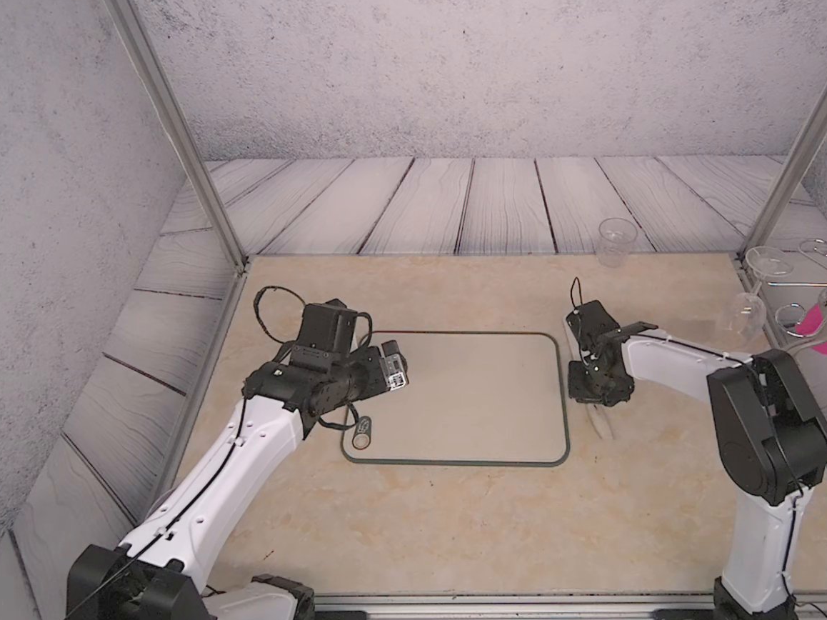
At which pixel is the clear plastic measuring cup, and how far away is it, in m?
(617, 234), 1.221 m
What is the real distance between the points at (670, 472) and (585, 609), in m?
0.27
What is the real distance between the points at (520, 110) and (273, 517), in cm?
82.6
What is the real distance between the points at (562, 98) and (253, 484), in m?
0.82
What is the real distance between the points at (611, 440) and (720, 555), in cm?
23.0
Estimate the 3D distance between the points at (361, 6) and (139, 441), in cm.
80.9
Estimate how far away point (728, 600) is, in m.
0.66
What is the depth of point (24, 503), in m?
0.67
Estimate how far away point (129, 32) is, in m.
0.86
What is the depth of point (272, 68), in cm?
94.5
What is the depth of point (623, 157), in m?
1.08
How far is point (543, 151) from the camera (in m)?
1.07
